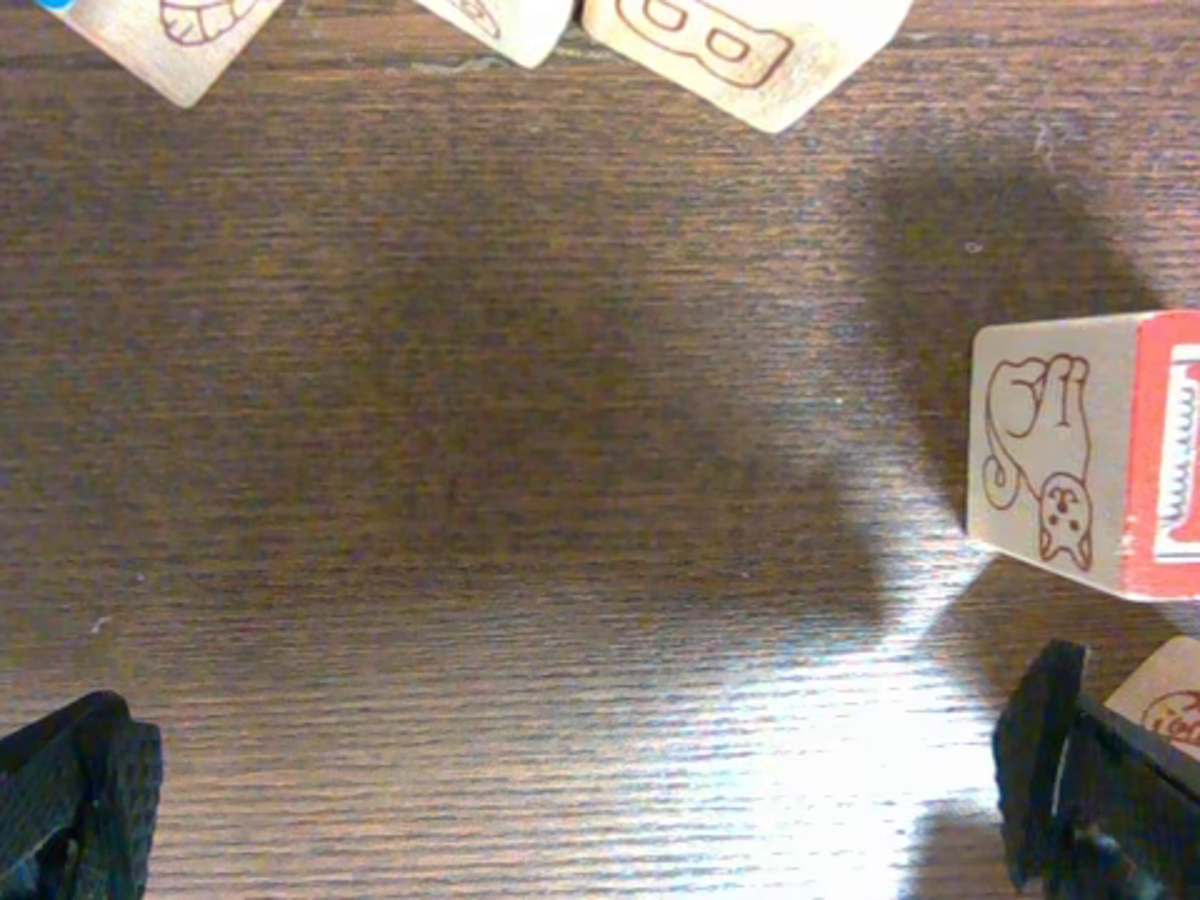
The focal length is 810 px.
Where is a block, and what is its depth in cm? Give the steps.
Location: (1158, 416)
Edges: (1156, 313), (1156, 598)
Apparent size = 598 - 313 = 285 px
Real size ≈ 3.0 cm
Distance from the camera = focal length * real size / apparent size = 810 * 3.0 / 285 = 8.5 cm
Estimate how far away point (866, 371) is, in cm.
11.3
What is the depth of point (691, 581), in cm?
11.5
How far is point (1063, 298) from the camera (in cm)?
11.3
